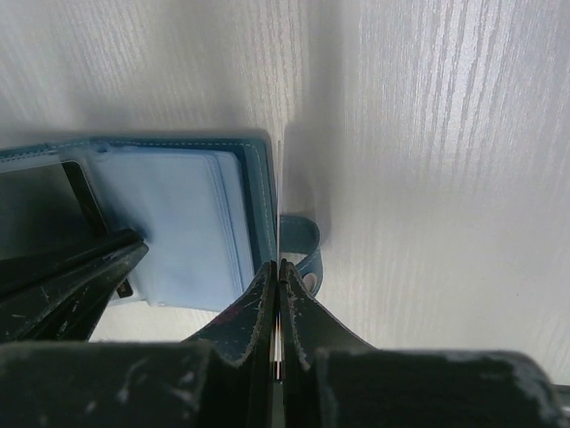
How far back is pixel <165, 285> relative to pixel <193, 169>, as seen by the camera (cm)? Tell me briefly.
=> About 4.4 cm.
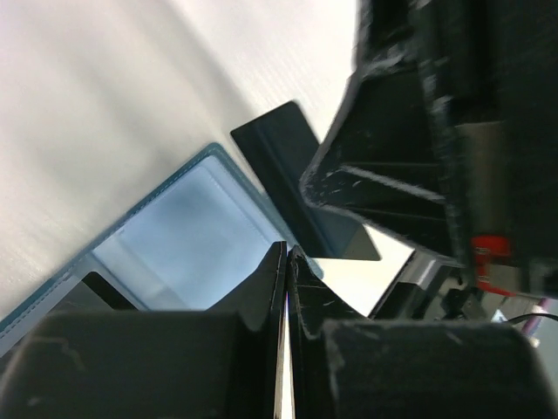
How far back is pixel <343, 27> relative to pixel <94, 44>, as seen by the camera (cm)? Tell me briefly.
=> About 6.8 cm.
